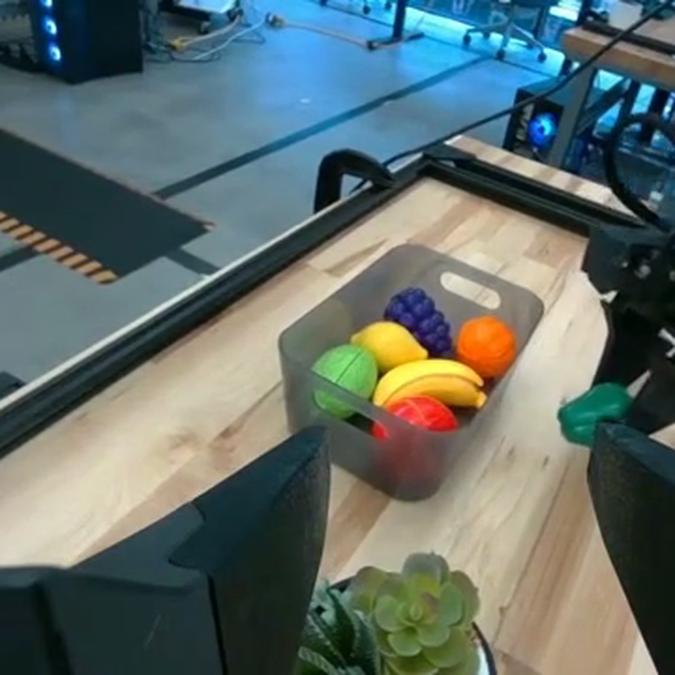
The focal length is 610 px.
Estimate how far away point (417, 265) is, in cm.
53.6
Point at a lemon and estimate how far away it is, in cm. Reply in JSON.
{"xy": [383, 338], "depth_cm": 49.1}
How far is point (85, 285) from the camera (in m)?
1.890
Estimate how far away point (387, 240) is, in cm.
69.3
